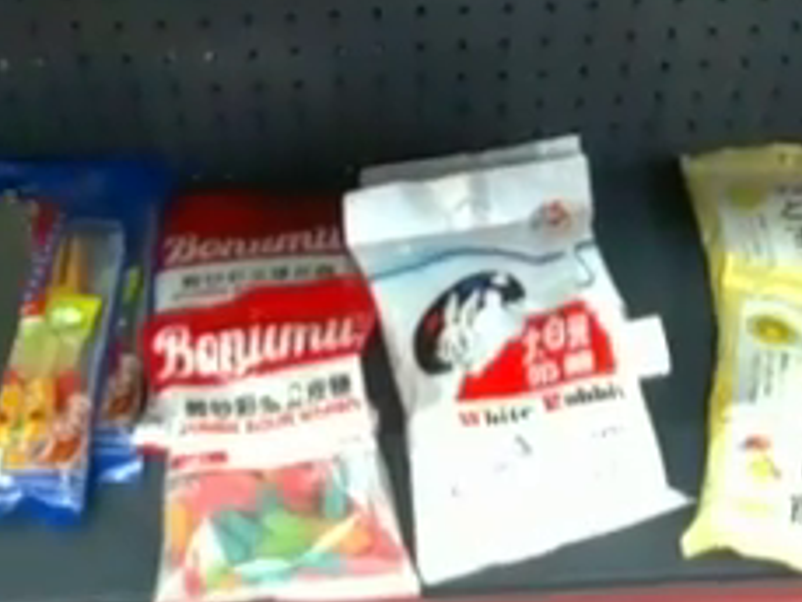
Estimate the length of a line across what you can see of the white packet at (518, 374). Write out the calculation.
Actual span ≈ 21.0 cm
Endpoints: (474, 171), (556, 547)
Apparent span = √((556 − 474)² + (547 − 171)²) = 385 px
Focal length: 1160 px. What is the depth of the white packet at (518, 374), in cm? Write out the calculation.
Depth = focal length × actual span ÷ apparent span = 1160 × 21.0 ÷ 385 = 63.3 cm
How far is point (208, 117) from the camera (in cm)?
69.9
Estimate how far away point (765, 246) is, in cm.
67.5
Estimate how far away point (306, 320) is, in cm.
60.8
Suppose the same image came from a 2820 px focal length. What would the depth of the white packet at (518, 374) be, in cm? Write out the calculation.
Depth = focal length × actual span ÷ apparent span = 2820 × 21.0 ÷ 385 = 153.8 cm
